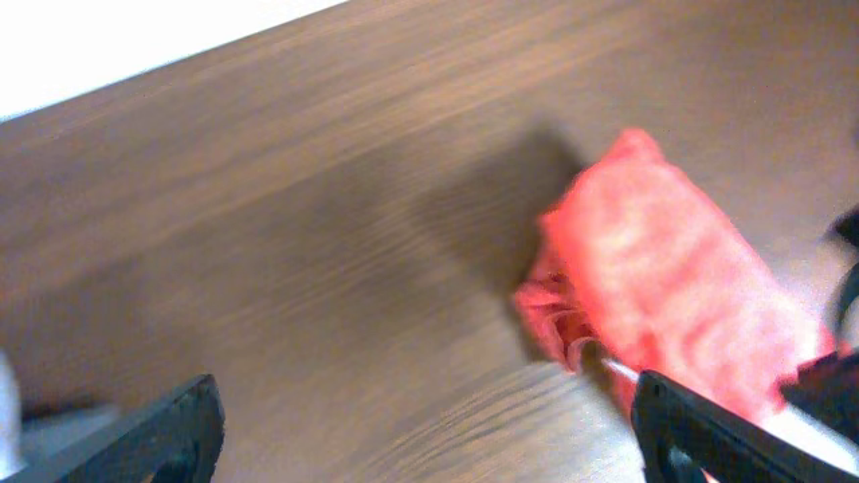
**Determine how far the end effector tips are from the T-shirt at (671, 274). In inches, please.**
about 12.3 inches

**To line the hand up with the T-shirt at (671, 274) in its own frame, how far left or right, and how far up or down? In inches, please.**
right 7.5 inches, then down 4.0 inches

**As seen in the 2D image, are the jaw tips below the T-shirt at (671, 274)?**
yes

